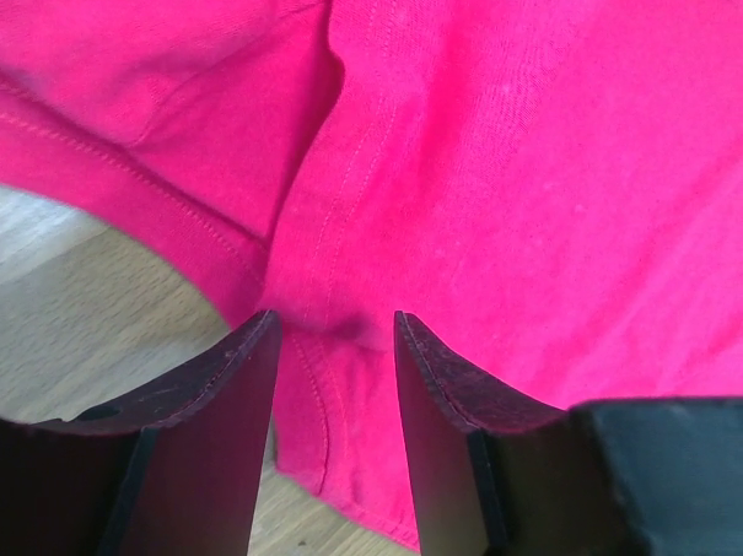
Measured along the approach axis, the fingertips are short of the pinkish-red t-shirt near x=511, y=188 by 0.07 meters.
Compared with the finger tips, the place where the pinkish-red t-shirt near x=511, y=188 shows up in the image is higher.
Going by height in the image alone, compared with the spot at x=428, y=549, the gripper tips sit higher.
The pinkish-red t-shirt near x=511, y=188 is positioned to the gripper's right.
